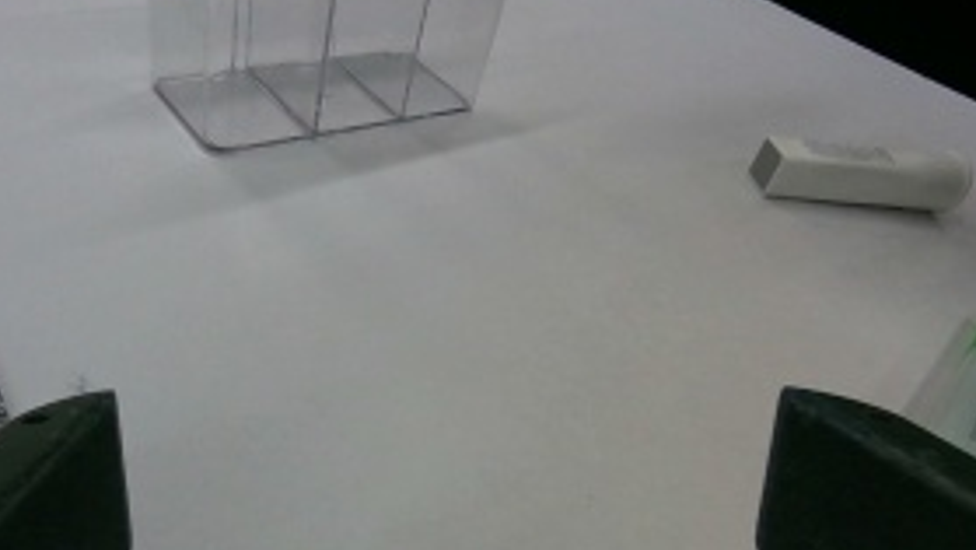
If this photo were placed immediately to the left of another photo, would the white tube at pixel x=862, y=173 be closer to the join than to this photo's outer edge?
yes

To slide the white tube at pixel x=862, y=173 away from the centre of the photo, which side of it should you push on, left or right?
left

